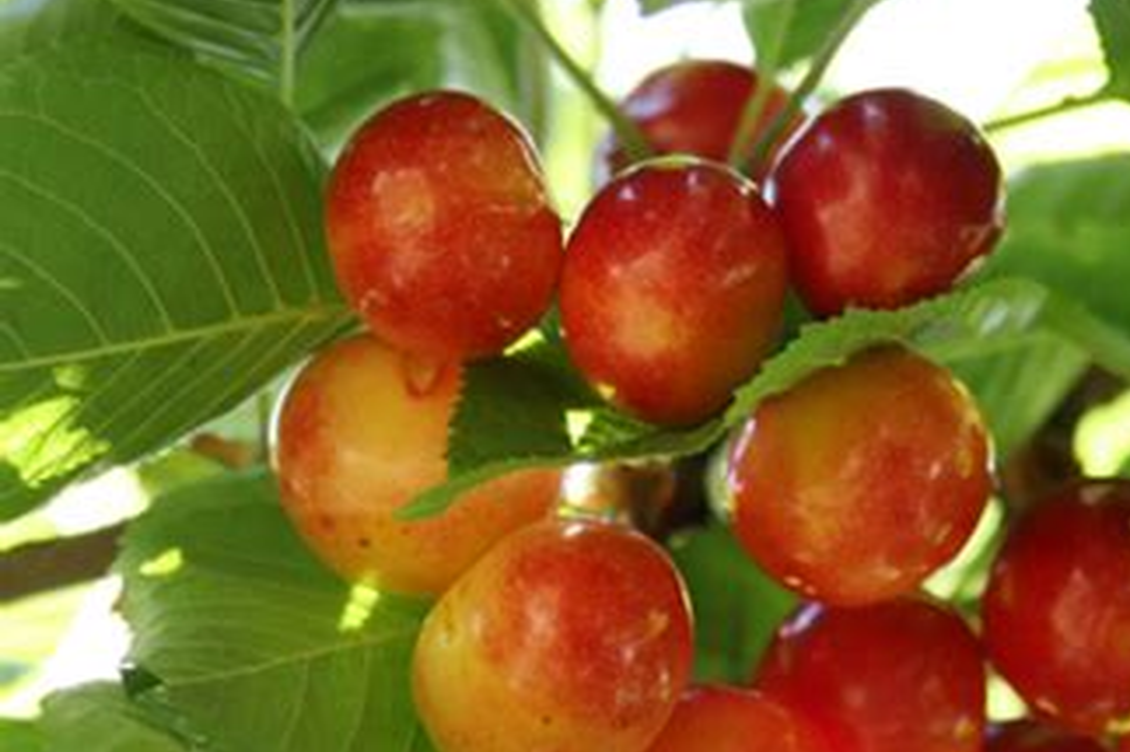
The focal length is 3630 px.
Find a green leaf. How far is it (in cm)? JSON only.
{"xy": [589, 428], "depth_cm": 27.7}
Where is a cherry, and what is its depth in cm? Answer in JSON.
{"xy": [383, 466], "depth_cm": 28.1}
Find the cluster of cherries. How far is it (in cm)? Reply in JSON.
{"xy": [813, 505], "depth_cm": 28.0}
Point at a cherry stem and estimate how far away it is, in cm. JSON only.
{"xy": [823, 64], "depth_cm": 30.4}
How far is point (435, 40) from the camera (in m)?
0.36
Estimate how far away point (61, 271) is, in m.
0.28
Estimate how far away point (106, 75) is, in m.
0.28
